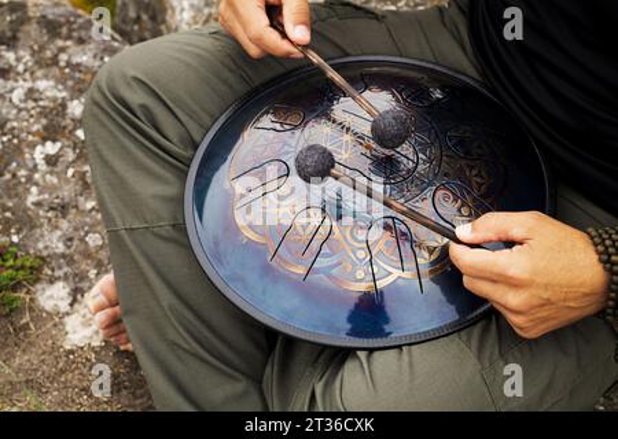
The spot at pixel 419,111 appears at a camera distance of 119.7 centimetres.
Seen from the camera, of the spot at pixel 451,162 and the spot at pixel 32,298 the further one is the spot at pixel 32,298.
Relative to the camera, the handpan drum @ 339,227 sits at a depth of 111.5 centimetres.
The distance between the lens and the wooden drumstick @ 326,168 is 106.9 centimetres.
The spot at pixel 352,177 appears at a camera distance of 111.5 centimetres.
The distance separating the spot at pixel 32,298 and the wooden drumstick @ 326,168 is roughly 56.9 centimetres.
